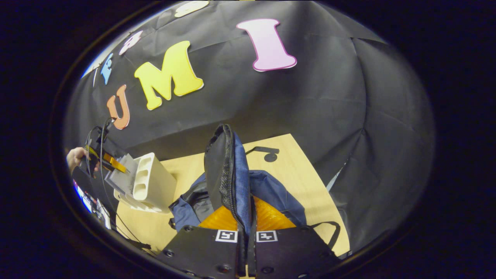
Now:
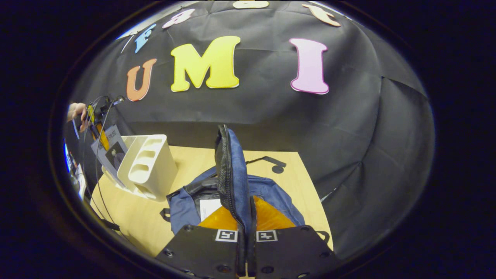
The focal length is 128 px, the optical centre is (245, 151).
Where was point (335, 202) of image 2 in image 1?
[350, 178]
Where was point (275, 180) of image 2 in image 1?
[269, 171]
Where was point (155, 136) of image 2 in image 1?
[145, 156]
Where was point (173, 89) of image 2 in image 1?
[149, 108]
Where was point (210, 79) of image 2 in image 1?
[177, 88]
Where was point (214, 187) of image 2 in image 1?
[205, 190]
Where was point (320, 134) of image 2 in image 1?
[307, 109]
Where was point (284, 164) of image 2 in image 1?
[277, 150]
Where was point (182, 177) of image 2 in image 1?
[182, 186]
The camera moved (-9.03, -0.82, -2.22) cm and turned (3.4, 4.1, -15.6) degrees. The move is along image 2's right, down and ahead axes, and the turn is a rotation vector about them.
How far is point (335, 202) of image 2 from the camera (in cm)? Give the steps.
Same point in image 1: (350, 178)
Lens distortion: too large to triangulate
Estimated depth: about 72.6 cm
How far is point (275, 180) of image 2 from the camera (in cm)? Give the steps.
Same point in image 1: (269, 171)
Lens distortion: too large to triangulate
Estimated depth: about 49.7 cm
